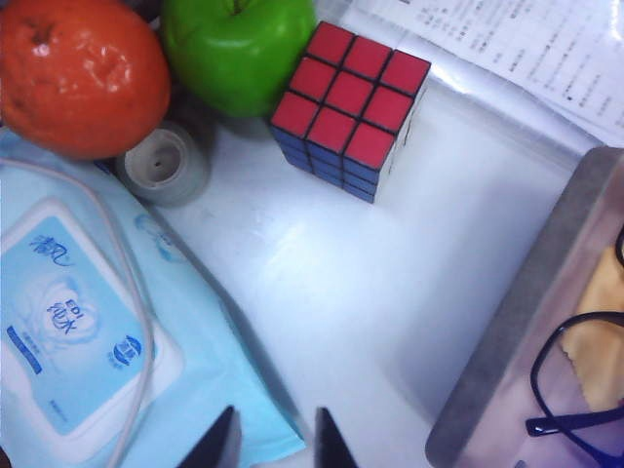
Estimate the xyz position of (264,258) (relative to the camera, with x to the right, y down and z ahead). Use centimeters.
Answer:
(-3.2, 1.3, 25.1)

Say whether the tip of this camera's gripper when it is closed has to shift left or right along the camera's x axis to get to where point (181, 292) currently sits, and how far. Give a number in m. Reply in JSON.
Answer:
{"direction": "left", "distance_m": 0.058}

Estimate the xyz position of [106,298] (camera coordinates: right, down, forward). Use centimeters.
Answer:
(-10.2, 3.1, 21.3)

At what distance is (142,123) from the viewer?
0.210 meters

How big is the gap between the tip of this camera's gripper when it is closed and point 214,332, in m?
0.124

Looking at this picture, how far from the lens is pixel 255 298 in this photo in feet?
0.815

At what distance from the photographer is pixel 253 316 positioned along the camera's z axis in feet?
0.811

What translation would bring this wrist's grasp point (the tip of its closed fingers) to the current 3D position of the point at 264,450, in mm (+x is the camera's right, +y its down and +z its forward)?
(-17, 66, 119)

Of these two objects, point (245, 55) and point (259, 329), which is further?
point (259, 329)

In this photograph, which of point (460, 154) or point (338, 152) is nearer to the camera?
point (338, 152)

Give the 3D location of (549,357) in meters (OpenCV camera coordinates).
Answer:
(0.115, 0.062, 0.224)

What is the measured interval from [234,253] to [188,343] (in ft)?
0.200

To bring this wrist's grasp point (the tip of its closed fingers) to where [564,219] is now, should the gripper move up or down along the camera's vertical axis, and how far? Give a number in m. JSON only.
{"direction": "up", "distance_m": 0.044}

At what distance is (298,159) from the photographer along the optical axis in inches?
9.20

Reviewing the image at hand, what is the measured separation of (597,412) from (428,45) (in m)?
0.212

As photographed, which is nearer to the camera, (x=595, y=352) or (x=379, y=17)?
(x=595, y=352)

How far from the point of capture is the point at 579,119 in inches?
9.31

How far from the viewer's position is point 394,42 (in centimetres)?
25.7

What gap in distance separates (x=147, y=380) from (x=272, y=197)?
0.115 m

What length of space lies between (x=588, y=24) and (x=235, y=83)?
19.3 cm

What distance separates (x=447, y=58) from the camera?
25.1 cm

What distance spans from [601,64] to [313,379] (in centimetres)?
22.9

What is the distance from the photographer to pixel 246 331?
0.808ft

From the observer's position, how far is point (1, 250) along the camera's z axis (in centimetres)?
22.2

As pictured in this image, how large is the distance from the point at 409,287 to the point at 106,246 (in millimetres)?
156
